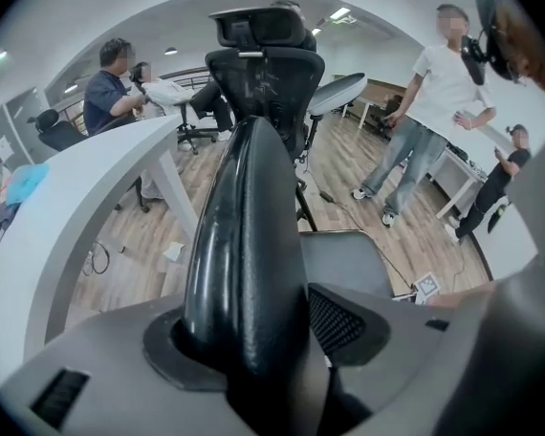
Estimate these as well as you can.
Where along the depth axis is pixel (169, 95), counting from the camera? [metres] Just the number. 1.023
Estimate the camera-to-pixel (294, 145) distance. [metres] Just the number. 0.815
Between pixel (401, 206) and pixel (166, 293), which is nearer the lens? pixel (166, 293)
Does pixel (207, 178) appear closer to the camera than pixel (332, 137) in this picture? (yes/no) Yes
